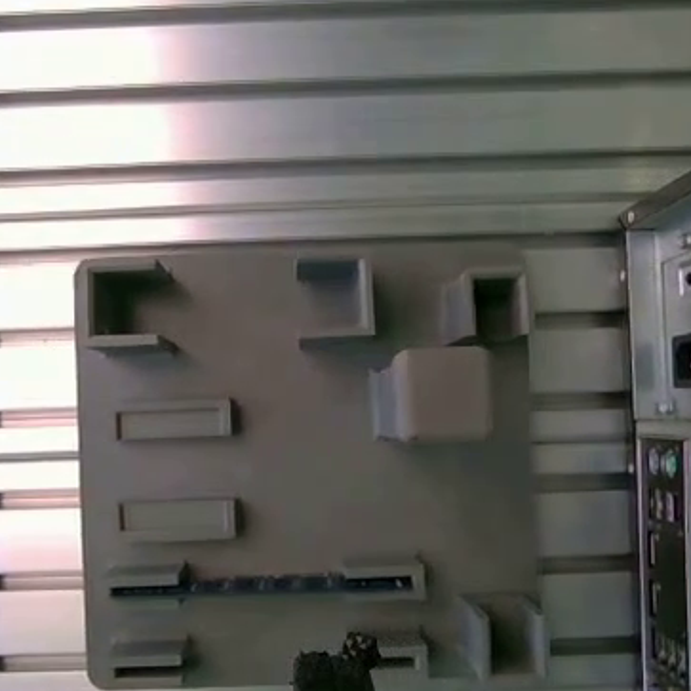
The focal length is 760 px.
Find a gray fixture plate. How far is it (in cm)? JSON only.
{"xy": [271, 457], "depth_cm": 36.1}
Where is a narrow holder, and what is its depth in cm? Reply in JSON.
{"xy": [337, 284], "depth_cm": 36.1}
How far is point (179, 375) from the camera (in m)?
0.363
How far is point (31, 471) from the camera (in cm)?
37.1
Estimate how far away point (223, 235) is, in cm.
36.9
